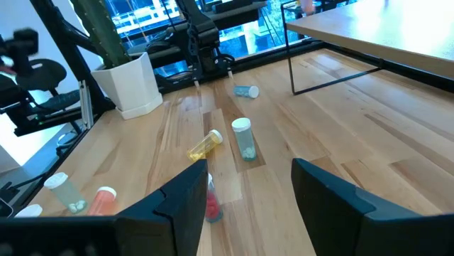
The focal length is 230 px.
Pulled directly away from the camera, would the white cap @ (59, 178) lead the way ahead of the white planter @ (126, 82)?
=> No.
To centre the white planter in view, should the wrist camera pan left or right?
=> Left.
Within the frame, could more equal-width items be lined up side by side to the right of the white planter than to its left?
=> Yes.
